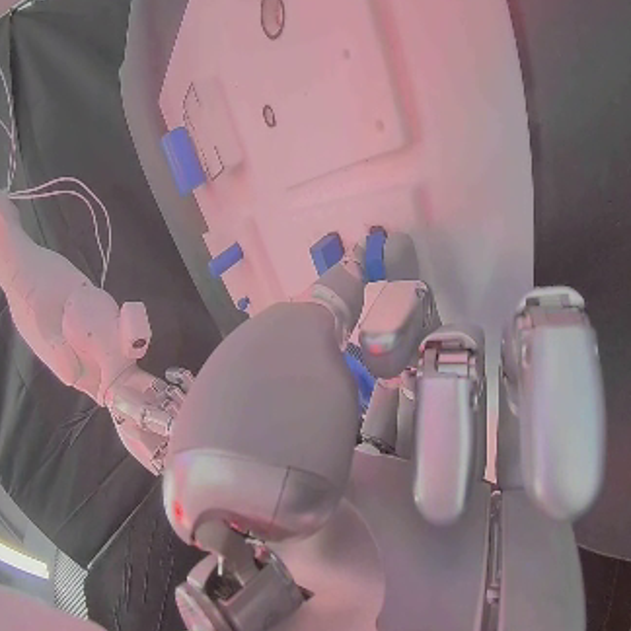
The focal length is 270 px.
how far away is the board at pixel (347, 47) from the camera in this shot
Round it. The depth is 9 centimeters.
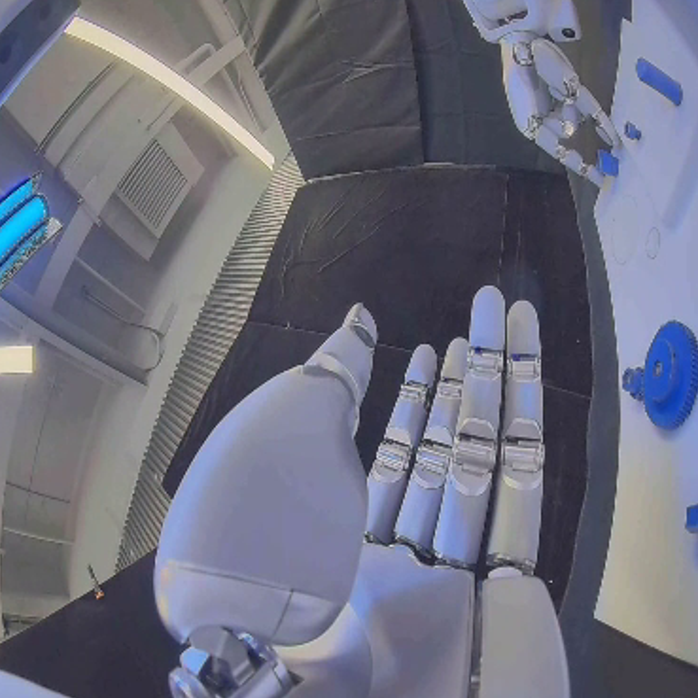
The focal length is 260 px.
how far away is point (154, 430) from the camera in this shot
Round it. The depth is 126 centimeters.
